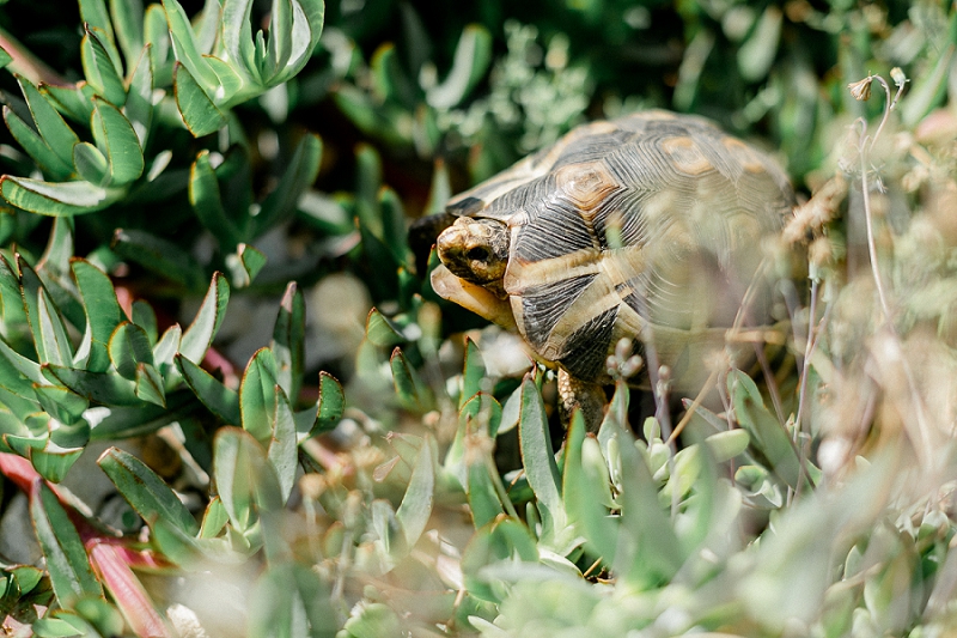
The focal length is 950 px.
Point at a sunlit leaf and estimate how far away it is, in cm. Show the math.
Pixel: (61, 548)
Edges: (36, 481), (80, 599)
Apparent size = sqrt((80 - 36)^2 + (599 - 481)^2) = 126 px
Real size: about 5.5 cm
Distance = focal length * real size / apparent size = 950 * 5.5 / 126 = 41.5 cm
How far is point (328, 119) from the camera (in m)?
0.617
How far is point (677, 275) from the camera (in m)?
0.476
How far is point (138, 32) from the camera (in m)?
0.477
